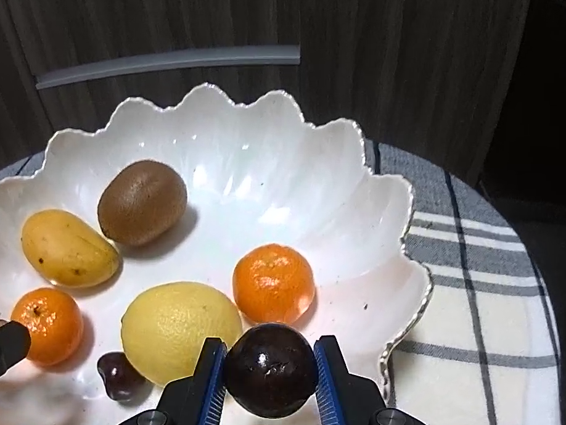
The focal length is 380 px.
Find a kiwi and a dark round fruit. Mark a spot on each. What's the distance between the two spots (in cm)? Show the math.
Kiwi: pixel (142, 202), depth ≈ 23.1 cm
Dark round fruit: pixel (273, 370), depth ≈ 10.6 cm
Gap in the image plane ≈ 10.4 cm
Depth gap = 23.1 - 10.6 = 12.5 cm
Total distance = sqrt(gap in the image plane^2 + depth gap^2) = sqrt(10.4^2 + 12.5^2) = 16.3 cm
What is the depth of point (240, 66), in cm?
65.2
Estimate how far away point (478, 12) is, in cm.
49.9
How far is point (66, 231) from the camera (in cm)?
22.7
